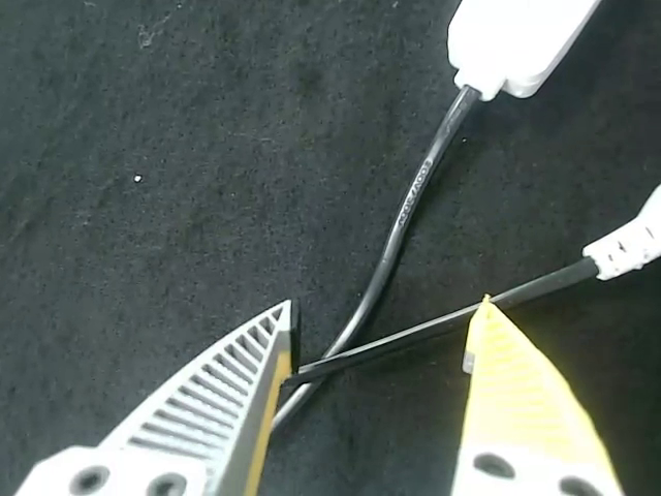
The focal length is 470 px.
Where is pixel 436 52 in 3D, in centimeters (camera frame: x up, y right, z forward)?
(5.7, 3.5, 14.3)

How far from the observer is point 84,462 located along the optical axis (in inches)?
2.87

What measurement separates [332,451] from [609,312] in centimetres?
8.5

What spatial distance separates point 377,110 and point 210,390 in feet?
0.31

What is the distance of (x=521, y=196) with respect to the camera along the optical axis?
132 millimetres

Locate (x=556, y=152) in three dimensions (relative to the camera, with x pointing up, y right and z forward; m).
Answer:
(0.025, 0.065, 0.131)

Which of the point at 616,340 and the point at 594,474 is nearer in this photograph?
the point at 594,474

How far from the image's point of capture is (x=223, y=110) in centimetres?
15.8

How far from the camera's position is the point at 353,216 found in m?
0.14

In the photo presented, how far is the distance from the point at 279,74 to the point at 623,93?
10.1cm

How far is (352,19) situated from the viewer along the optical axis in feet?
0.49

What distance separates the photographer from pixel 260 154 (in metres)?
0.15

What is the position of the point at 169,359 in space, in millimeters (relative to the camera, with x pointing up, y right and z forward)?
(-38, -49, 153)

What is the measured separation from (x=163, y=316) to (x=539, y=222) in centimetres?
11.9

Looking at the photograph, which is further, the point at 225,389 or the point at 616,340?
the point at 616,340

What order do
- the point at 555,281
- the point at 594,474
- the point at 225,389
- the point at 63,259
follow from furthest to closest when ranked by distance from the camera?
the point at 63,259 → the point at 555,281 → the point at 225,389 → the point at 594,474

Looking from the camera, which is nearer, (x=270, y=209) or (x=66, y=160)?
(x=270, y=209)

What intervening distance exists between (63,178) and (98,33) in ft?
0.18

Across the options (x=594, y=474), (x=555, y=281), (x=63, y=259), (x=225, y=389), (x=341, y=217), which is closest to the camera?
(x=594, y=474)

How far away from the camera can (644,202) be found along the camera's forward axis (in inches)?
4.88

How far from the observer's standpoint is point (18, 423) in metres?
0.17

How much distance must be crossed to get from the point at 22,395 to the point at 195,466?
12.7 centimetres

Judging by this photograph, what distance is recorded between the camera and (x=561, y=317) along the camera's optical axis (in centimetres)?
12.6
